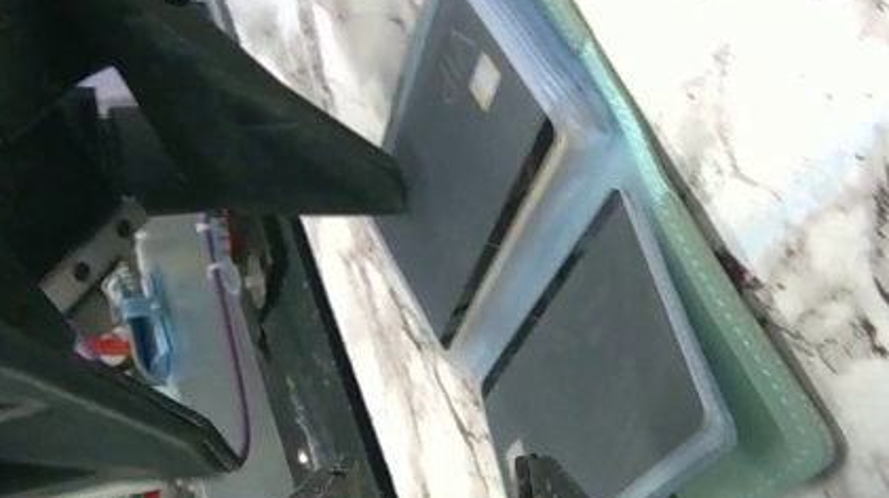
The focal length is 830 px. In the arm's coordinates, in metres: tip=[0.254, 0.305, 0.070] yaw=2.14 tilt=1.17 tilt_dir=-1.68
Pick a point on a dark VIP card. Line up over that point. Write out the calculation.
Dark VIP card: pixel (590, 389)
Spot straight below the gripper: (628, 433)
Gap right in the image ≈ -0.013 m
Gap up in the image ≈ 0.006 m
Image right, in the arm's axes = (cos(yaw), sin(yaw)) = (cos(2.14), sin(2.14)) = (-0.539, 0.842)
Image up, in the arm's axes = (-sin(yaw), cos(yaw)) = (-0.842, -0.539)
Move = gap right · image right + gap up · image up = -0.013 · (-0.539, 0.842) + 0.006 · (-0.842, -0.539) = (0.002, -0.014) m
Goal = tip + move = (0.254, 0.305) + (0.002, -0.014) = (0.256, 0.291) m
Distance to move = √(0.002² + (-0.014)²) = 0.014 m
Lined up before moving (within 0.02 m)? 0.014 < 0.02, so yes
